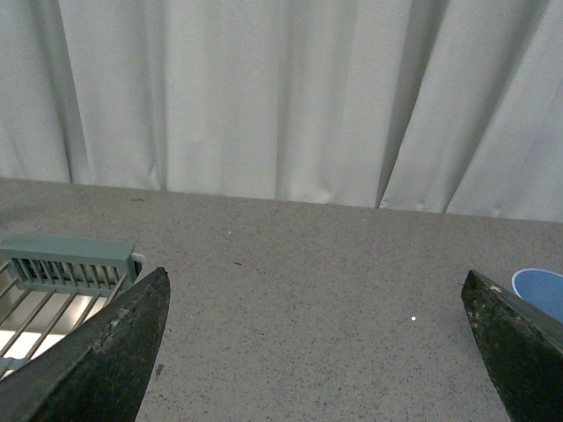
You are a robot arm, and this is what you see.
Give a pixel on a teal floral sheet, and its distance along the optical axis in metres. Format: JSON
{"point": null, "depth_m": null}
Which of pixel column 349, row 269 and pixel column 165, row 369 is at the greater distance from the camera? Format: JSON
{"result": "pixel column 349, row 269"}
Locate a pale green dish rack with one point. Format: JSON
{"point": [62, 280]}
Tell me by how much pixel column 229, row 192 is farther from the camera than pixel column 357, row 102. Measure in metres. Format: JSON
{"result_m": 0.121}
